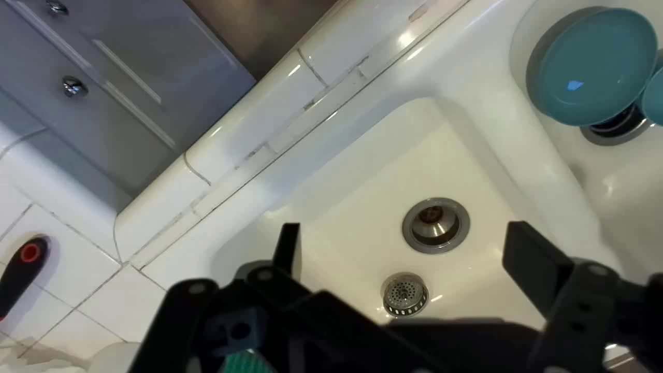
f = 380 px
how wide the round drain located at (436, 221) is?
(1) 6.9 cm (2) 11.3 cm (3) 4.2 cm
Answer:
2
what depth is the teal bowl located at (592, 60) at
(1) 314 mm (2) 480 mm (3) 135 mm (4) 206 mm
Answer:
2
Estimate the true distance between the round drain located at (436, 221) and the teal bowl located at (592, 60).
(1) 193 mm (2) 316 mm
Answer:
2
